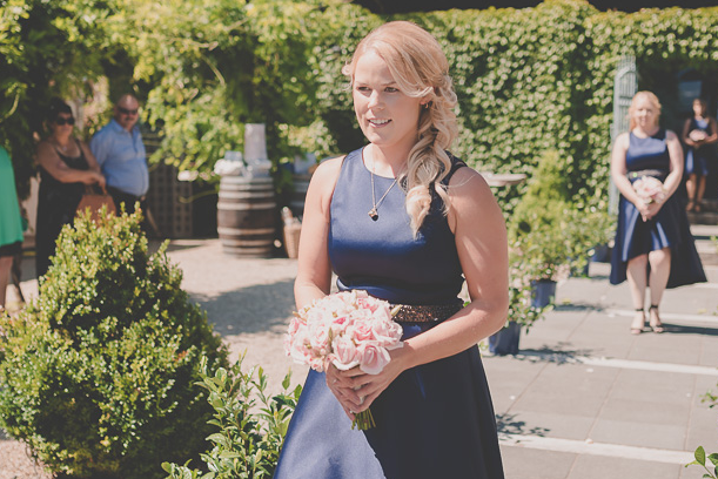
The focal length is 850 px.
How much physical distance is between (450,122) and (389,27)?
0.32 meters

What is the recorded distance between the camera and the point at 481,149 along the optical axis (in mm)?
14081

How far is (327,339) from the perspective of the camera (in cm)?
219

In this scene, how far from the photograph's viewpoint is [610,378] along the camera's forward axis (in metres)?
6.12

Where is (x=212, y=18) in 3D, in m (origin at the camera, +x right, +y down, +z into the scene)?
(-1.86, -2.81, 10.61)

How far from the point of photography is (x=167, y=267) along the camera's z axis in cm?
437

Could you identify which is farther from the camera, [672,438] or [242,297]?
[242,297]

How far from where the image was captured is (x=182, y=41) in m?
10.5

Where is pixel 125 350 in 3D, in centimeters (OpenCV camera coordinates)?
(-112, 53, 404)

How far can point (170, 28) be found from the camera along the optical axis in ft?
33.2

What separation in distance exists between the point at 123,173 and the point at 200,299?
2103 millimetres

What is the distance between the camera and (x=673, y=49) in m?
13.0

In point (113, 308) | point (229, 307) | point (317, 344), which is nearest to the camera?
point (317, 344)

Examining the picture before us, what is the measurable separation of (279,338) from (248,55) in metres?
5.26

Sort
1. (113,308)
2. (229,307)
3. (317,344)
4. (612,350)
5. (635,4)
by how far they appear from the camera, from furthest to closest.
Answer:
(635,4) > (229,307) > (612,350) > (113,308) > (317,344)

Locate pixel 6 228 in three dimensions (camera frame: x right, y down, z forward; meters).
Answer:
(-3.04, -0.10, 7.23)

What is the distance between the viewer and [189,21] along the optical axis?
10.4 m

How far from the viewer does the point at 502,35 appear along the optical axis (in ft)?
44.9

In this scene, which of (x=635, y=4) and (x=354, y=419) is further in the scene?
(x=635, y=4)

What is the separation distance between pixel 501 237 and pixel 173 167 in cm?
1337

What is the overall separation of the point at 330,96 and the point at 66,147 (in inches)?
301

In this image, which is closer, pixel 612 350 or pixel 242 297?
pixel 612 350

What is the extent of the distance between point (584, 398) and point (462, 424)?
3.51m
